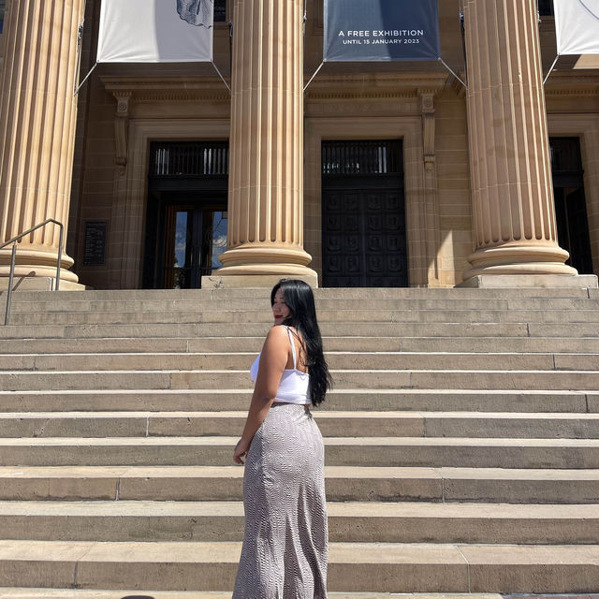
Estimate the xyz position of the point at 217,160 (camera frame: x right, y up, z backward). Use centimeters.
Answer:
(-226, 383, -1366)

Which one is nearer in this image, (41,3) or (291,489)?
(291,489)

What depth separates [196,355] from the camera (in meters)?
5.54

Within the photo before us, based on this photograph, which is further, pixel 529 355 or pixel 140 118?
pixel 140 118

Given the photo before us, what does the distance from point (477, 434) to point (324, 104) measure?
10868 mm

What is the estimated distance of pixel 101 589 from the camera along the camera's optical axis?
289 centimetres

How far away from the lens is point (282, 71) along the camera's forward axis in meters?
8.82

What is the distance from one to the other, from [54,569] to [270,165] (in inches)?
273

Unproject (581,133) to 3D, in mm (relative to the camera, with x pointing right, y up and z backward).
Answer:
(7379, 4344, -12961)

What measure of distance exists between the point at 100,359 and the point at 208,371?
4.18ft

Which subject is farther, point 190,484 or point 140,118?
point 140,118

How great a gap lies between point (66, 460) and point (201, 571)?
1.72 meters

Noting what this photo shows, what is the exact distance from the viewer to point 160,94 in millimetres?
13227

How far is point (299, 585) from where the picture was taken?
2.17 meters

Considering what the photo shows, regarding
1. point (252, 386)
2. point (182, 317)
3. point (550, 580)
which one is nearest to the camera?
point (550, 580)

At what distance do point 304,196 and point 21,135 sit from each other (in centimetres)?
634

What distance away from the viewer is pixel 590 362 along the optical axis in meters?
5.38

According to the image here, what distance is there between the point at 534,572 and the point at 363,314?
392 cm

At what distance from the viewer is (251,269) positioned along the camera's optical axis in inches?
324

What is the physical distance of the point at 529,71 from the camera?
8781 mm

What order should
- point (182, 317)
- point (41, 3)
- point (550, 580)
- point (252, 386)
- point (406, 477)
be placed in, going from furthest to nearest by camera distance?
point (41, 3), point (182, 317), point (252, 386), point (406, 477), point (550, 580)

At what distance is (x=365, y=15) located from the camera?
31.8 ft

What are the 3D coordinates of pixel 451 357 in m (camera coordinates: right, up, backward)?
(1.69, -0.65, -5.49)
